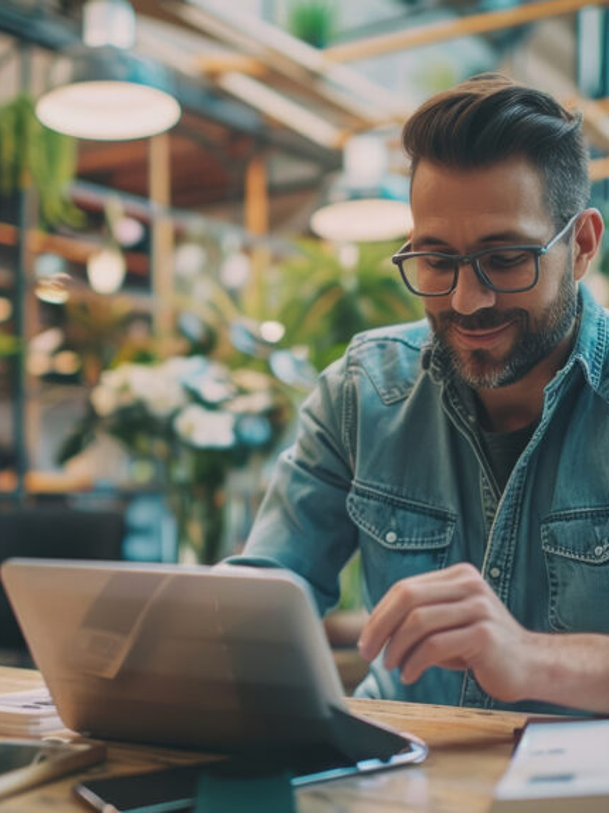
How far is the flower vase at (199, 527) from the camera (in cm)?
350.2
